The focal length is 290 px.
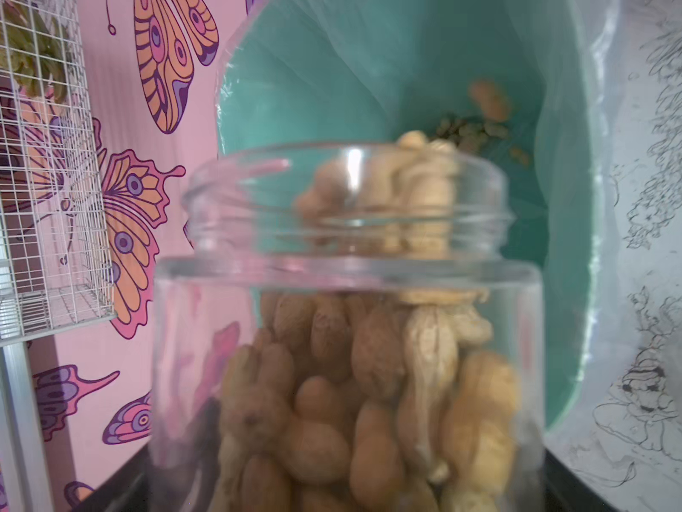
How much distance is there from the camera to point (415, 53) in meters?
0.204

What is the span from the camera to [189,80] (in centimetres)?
41.0

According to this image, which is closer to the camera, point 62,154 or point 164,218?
point 62,154

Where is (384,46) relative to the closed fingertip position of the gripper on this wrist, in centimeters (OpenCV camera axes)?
(2.8, -18.2, 9.6)

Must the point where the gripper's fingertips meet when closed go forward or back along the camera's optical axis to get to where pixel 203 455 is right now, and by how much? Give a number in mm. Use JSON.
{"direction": "back", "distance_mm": 35}

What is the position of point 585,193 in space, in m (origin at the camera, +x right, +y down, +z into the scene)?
(0.066, -0.016, 0.077)

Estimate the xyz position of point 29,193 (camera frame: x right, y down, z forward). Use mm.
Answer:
(-333, -62, 309)

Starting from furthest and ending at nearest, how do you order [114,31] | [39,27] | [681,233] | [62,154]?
[114,31] → [62,154] → [681,233] → [39,27]

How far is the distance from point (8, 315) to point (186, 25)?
15.45 inches

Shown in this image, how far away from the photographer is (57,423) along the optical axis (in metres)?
0.338

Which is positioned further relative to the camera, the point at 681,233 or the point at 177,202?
the point at 177,202

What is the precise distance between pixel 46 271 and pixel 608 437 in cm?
61.3

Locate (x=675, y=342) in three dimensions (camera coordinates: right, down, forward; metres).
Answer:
(0.288, 0.070, 0.245)

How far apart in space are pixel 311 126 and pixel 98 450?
1.470 ft

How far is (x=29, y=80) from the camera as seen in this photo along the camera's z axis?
0.731 feet

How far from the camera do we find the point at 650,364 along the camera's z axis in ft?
0.844

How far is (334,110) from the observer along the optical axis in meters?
0.248

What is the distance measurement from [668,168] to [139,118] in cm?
56.0

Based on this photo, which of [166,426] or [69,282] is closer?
[166,426]

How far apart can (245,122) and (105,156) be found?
25.7 cm

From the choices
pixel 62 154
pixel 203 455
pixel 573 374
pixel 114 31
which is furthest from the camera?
pixel 114 31

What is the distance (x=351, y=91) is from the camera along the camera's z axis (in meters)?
0.235

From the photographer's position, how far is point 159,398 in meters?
0.071

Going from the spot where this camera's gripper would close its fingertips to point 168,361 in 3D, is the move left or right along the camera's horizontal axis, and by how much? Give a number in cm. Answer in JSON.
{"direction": "left", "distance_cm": 4.0}

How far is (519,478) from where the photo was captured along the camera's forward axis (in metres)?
0.063

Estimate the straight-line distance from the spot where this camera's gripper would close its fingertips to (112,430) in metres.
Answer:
0.436

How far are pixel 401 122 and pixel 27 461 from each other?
0.510 m
